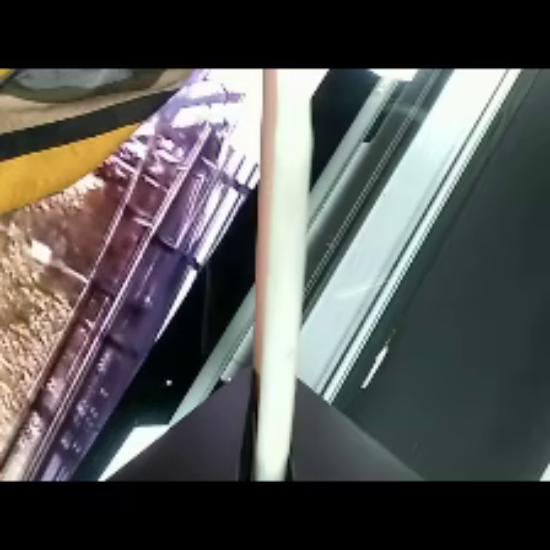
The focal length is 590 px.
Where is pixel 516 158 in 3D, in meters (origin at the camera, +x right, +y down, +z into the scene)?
(0.173, -0.084, 0.391)

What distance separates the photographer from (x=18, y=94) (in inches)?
12.81

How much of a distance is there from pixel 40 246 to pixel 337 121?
205 mm

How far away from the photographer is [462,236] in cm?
38.2

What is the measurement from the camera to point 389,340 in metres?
0.368

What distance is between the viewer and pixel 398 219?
1.267 ft

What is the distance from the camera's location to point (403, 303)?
1.223 feet

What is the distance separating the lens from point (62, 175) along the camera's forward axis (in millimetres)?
350

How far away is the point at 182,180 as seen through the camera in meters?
0.363

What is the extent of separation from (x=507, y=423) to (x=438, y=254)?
11.5cm

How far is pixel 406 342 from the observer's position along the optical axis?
1.209 ft

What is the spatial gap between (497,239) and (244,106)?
0.184 meters

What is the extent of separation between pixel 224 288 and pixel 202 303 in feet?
0.053

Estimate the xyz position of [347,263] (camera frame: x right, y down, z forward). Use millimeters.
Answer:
(58, -14, 378)

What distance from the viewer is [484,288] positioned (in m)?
0.378

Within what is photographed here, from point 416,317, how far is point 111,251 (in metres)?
0.192

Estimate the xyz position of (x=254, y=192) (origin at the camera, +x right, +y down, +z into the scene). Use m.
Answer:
(-0.001, -0.058, 0.370)

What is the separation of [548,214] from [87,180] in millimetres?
297
